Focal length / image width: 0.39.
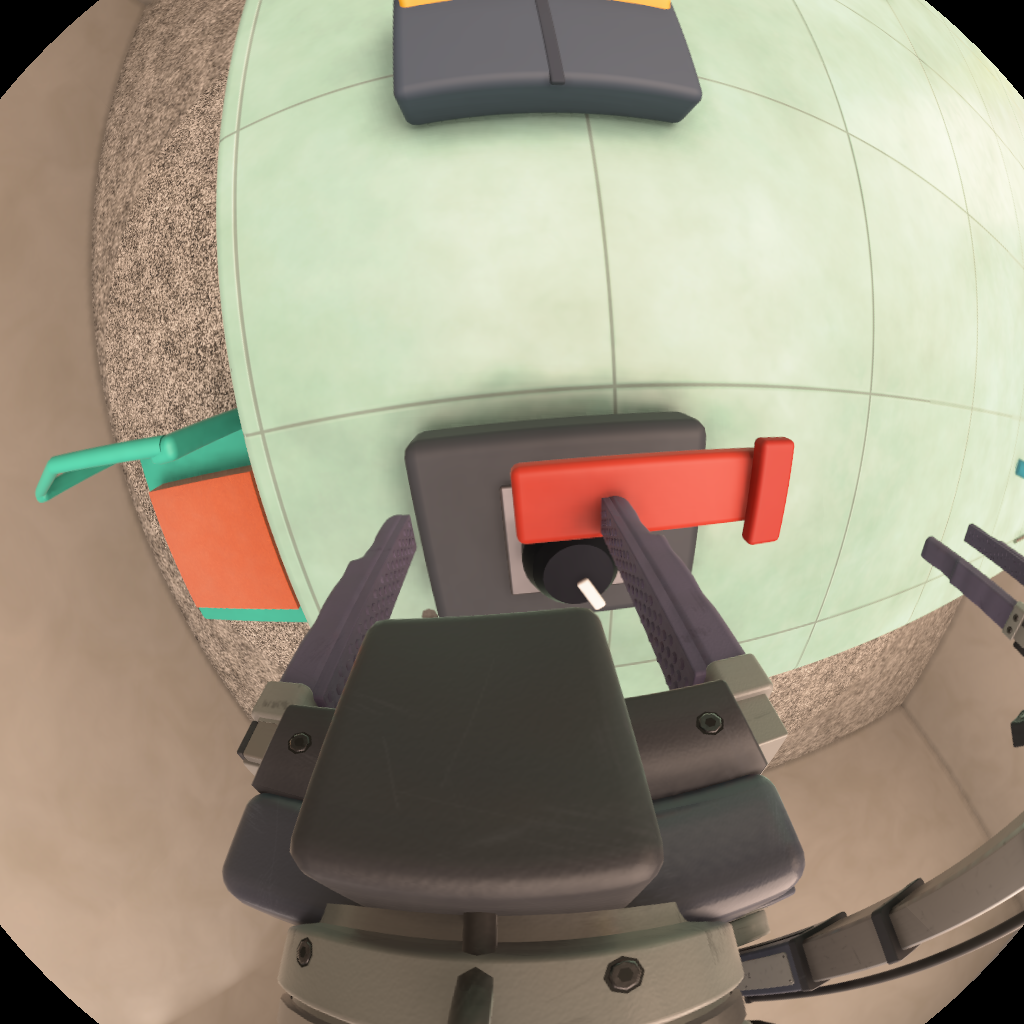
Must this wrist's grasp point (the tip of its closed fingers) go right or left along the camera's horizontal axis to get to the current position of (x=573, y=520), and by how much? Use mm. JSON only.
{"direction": "right", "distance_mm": 29}

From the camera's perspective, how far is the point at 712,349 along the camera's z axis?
0.905ft

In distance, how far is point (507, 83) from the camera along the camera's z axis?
0.15m

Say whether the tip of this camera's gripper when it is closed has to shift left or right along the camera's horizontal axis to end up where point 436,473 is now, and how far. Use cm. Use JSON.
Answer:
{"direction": "left", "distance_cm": 4.9}

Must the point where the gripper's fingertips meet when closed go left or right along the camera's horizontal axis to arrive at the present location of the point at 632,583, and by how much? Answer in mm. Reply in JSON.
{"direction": "right", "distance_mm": 41}

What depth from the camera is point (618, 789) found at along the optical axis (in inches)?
1.02

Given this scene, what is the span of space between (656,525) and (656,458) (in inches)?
1.22

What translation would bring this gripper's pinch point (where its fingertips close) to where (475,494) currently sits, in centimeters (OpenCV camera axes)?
(-2.3, -1.7, 10.2)

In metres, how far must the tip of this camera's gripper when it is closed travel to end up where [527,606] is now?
0.16

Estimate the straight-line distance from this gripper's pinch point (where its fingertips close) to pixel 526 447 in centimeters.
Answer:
10.2

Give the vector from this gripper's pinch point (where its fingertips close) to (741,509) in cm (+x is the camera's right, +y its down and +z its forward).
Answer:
(11.2, -0.6, 0.0)

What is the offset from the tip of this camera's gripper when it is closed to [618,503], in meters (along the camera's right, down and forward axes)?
(0.045, -0.008, -0.014)

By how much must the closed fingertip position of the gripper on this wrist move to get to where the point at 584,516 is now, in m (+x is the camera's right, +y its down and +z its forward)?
(0.033, -0.003, -0.001)

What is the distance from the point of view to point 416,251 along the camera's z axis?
0.799 feet

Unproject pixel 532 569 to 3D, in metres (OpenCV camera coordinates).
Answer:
(0.013, 0.036, 0.247)

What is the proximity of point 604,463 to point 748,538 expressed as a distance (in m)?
0.08

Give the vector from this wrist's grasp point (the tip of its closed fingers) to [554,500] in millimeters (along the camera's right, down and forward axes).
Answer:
(20, -10, -4)

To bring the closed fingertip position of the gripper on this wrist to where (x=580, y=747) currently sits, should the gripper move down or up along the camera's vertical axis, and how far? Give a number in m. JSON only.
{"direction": "down", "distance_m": 0.016}

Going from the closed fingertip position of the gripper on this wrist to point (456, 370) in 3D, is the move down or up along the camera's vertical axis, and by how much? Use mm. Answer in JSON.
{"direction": "up", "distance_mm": 111}

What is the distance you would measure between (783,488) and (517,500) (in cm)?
12.4
